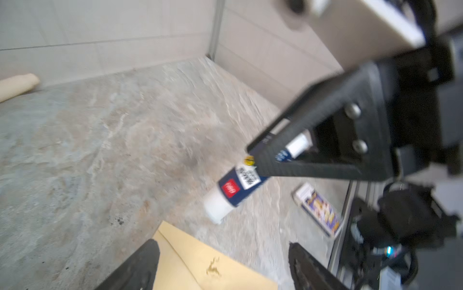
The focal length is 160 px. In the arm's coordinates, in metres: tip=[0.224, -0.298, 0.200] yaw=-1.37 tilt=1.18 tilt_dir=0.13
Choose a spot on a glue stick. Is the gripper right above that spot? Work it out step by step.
Glue stick: at (233, 193)
Where the gripper would land: (198, 283)
Gap right in the image ≈ 0.009 m
Gap up in the image ≈ 0.035 m
Image right, in the arm's axes = (cos(yaw), sin(yaw)) = (cos(-1.37), sin(-1.37)) = (0.199, -0.980)
Image up, in the arm's axes = (-sin(yaw), cos(yaw)) = (0.980, 0.199)
Move = gap right · image right + gap up · image up = 0.009 · (0.199, -0.980) + 0.035 · (0.980, 0.199) = (0.036, -0.002) m
New position = tip + move = (0.224, -0.298) + (0.036, -0.002) = (0.260, -0.300) m
Distance to move = √(0.036² + (-0.002)²) = 0.036 m
Lined up (within 0.02 m)? 0.036 ≥ 0.02, so no
